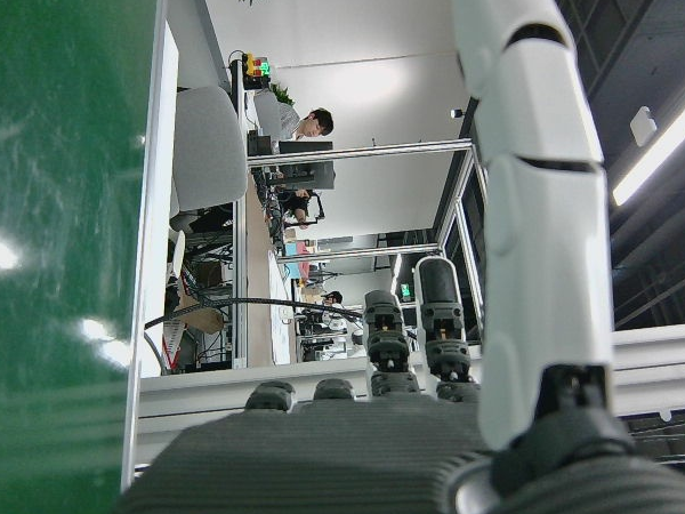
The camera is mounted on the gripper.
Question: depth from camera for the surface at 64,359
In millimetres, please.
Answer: Estimated at 241 millimetres.

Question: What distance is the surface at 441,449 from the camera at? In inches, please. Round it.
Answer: The depth is 3 inches.

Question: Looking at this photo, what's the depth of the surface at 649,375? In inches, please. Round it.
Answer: Its depth is about 16 inches.

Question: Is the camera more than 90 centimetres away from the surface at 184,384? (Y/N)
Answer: N

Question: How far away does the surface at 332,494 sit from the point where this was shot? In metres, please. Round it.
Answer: 0.07 metres or so.

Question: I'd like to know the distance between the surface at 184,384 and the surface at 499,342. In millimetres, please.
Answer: Close to 338 millimetres.

